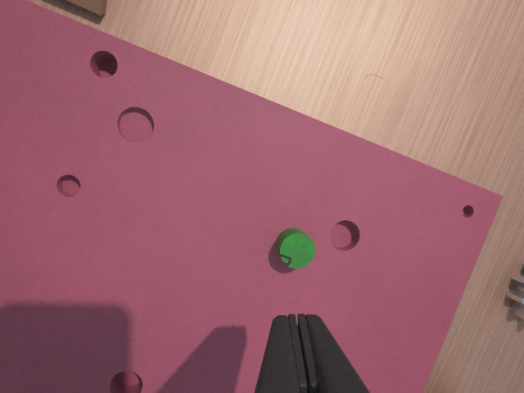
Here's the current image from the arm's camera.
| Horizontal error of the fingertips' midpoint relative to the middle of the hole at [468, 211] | 9 cm |
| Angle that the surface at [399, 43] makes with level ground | 0 deg |
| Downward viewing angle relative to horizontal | 80 deg |
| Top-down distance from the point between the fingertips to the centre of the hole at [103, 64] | 10 cm |
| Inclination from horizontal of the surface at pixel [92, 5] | 33 deg |
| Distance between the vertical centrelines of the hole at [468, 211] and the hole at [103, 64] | 16 cm |
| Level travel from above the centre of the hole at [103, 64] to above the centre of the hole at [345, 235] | 11 cm |
